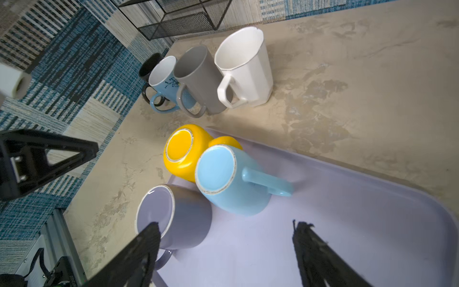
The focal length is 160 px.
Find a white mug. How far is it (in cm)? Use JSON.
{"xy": [241, 55], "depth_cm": 29.5}
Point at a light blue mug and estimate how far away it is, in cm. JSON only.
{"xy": [233, 182], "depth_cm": 17.2}
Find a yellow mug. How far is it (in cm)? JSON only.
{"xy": [188, 141], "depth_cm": 23.4}
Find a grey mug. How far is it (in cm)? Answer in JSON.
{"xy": [198, 75], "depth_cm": 28.7}
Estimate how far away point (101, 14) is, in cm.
53.2
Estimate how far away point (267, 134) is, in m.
0.296
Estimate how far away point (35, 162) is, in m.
0.192
